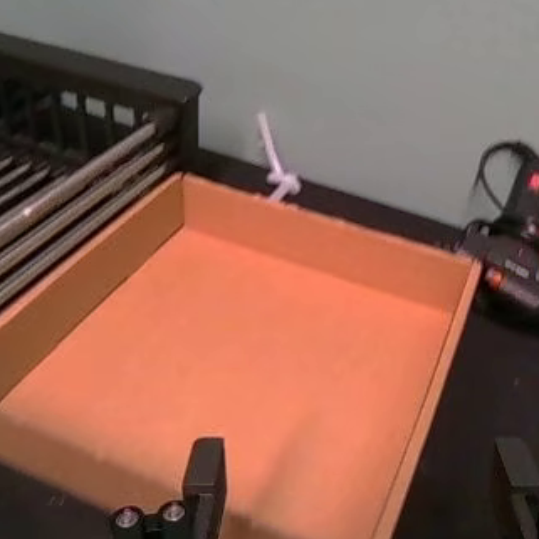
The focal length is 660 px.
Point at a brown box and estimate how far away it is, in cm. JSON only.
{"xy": [289, 333], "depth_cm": 37.0}
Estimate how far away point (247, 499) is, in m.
0.284
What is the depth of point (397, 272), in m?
0.398
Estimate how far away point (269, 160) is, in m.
0.532
